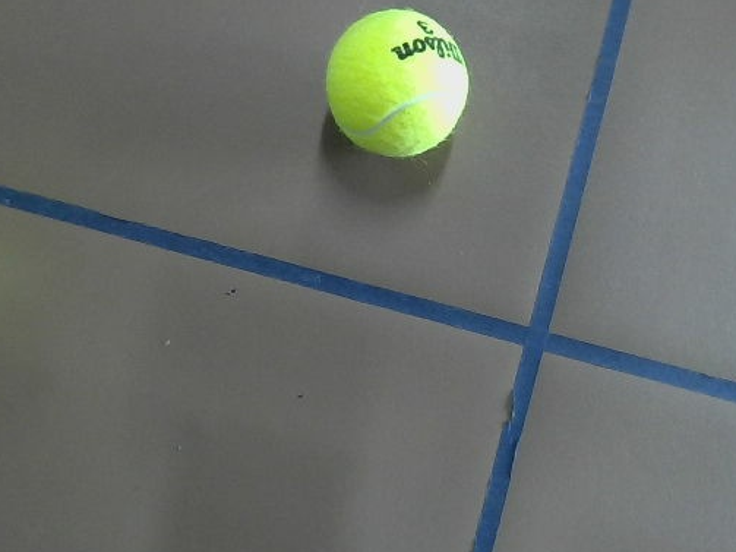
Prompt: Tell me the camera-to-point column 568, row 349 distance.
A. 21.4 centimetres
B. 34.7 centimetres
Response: B

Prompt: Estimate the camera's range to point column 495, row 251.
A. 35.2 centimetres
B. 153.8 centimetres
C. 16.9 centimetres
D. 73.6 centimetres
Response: A

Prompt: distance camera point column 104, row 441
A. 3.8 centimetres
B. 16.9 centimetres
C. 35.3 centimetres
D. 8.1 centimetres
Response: C

